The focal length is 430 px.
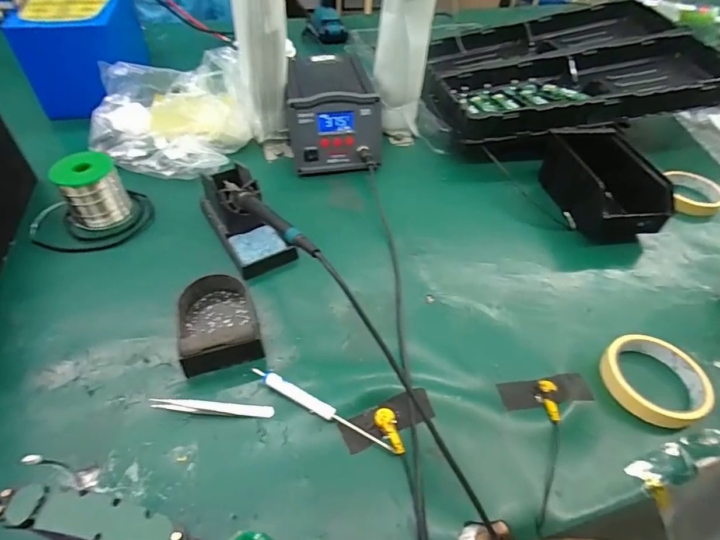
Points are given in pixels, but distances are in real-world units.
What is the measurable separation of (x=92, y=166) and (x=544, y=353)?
554 mm

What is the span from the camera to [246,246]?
506 mm

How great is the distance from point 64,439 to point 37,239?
10.81 inches

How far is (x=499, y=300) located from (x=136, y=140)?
0.552m

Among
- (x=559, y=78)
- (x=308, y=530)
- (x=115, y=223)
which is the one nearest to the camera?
(x=308, y=530)

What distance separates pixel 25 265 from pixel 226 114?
0.331 meters

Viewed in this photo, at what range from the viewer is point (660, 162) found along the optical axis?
2.347 feet

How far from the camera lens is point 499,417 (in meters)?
0.377

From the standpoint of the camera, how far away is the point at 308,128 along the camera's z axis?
1.951ft

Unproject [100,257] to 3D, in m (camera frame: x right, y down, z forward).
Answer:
(-0.307, -0.015, 0.506)

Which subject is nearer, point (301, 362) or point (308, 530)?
point (308, 530)

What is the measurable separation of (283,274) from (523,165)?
1.291 ft

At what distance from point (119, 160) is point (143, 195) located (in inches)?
3.26

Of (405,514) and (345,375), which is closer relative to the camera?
(405,514)

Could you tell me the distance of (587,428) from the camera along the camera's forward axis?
0.374m

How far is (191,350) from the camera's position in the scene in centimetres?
38.5

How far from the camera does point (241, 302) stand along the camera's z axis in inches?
18.12

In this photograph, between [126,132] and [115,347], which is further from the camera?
[126,132]

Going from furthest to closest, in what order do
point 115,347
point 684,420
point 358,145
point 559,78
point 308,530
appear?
1. point 559,78
2. point 358,145
3. point 115,347
4. point 684,420
5. point 308,530

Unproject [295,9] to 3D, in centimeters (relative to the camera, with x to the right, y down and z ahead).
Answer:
(-19.6, -79.3, 130.3)

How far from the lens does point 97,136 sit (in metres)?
0.609

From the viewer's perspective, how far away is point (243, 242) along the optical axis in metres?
0.512

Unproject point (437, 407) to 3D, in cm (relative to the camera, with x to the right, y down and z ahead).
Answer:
(7.0, 12.4, 38.4)
